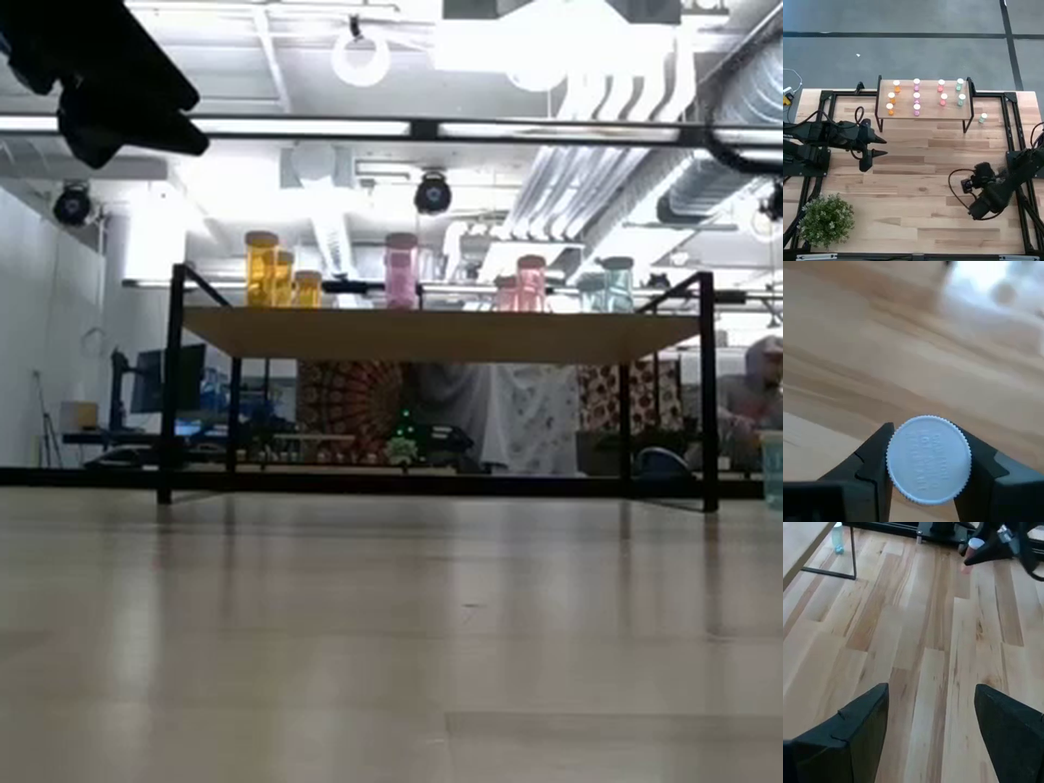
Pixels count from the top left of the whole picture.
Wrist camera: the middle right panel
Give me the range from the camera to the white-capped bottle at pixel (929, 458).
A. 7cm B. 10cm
A.
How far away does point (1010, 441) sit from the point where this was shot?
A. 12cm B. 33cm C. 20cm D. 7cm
C.
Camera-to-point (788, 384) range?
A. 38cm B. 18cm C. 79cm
B.
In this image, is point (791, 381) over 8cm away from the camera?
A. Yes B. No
A.
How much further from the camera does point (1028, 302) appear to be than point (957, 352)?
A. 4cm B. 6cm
A.
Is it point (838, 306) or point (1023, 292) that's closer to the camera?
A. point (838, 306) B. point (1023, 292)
A.
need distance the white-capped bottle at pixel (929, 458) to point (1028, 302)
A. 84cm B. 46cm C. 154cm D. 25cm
D.
